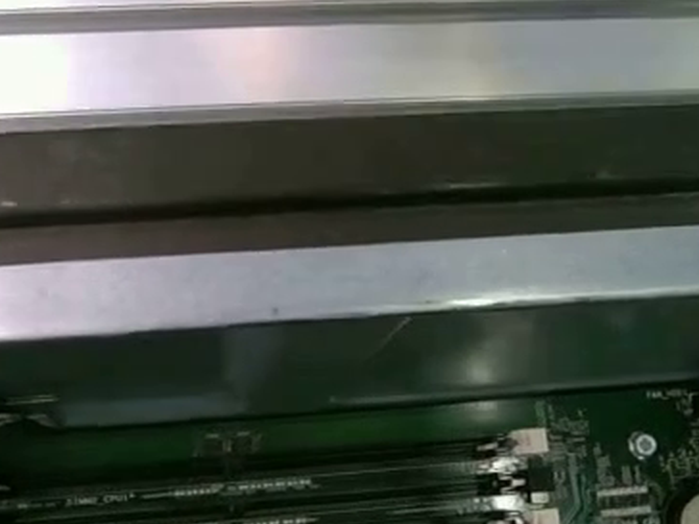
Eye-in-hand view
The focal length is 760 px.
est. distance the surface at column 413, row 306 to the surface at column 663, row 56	0.262m.
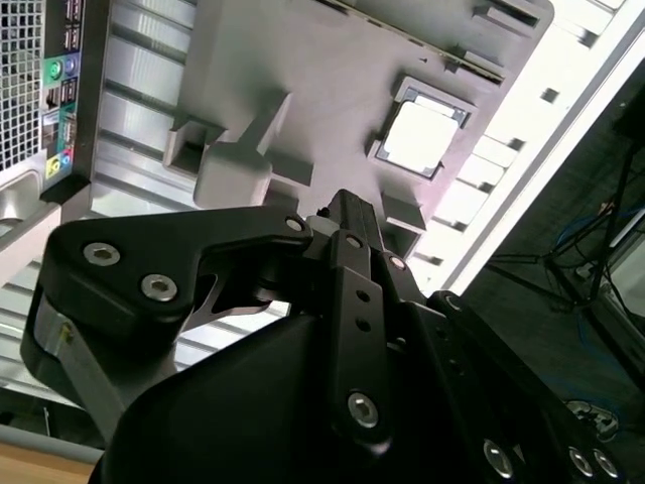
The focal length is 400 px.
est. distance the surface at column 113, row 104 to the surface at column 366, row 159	0.197m.
